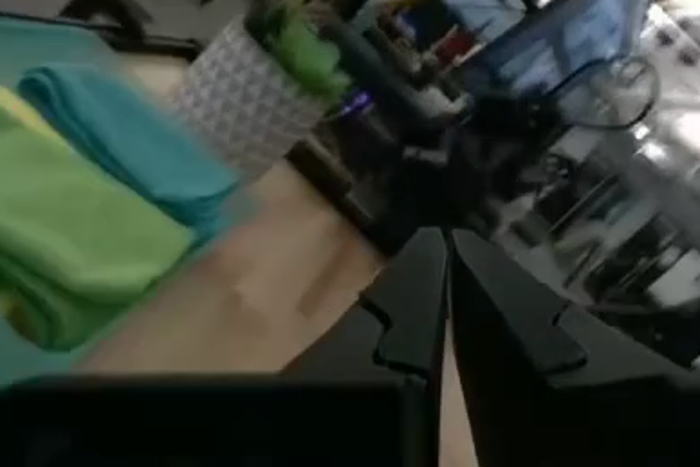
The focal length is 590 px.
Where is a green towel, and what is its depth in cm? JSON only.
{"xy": [33, 226], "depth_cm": 24.6}
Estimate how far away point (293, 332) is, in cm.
36.9
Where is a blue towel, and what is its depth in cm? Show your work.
Position in the image: (112, 125)
Endpoints: (36, 67), (223, 206)
Apparent size = √((223 − 36)² + (206 − 67)²) = 233 px
Real size ≈ 14.7 cm
Distance from the camera = focal length × real size ÷ apparent size = 590 × 14.7 ÷ 233 = 37.2 cm
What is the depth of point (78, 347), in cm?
25.0
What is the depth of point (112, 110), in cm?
38.8
